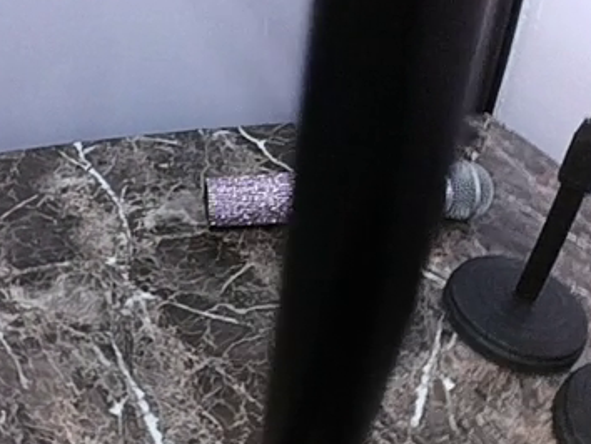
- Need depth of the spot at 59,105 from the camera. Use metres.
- ~0.525 metres
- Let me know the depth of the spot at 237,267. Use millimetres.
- ~384 millimetres
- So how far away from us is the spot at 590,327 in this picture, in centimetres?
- ~38.2 centimetres
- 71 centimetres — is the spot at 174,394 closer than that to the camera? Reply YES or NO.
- YES
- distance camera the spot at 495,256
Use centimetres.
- ~41.5 centimetres
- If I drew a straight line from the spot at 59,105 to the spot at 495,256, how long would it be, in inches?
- ~16.6 inches
